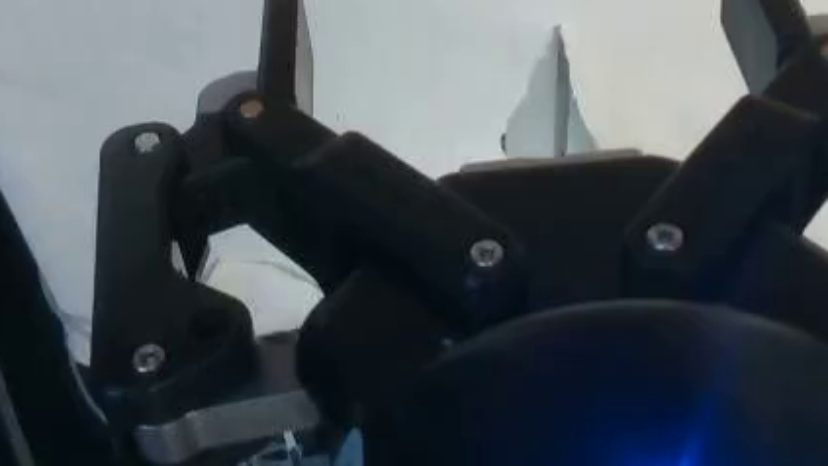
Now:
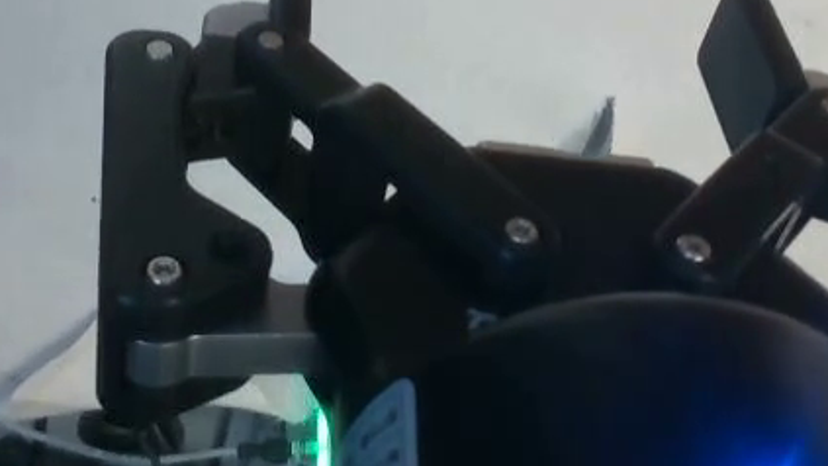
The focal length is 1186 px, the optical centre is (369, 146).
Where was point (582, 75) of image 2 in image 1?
[526, 13]
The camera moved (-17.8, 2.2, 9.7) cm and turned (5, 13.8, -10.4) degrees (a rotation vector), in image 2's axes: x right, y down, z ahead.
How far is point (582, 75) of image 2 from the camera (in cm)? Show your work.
Same point in image 1: (526, 13)
Lens distortion: small
With the camera's turn undone = (526, 13) rotated by (-5, -13.8, 10.4) degrees = (252, 122)
Shift in x = 252 - 582 = -330 px
Pixels from centre = 252 - 369 = -117 px
Depth = (focal length * move right - pixels from centre * move ahead) / shift = (1186 * (-17.8) - (-117) * 9.7) / (-330) = (-21110.8 - (-1134.9)) / (-330) = -19975.9 / (-330) = 60.5 cm
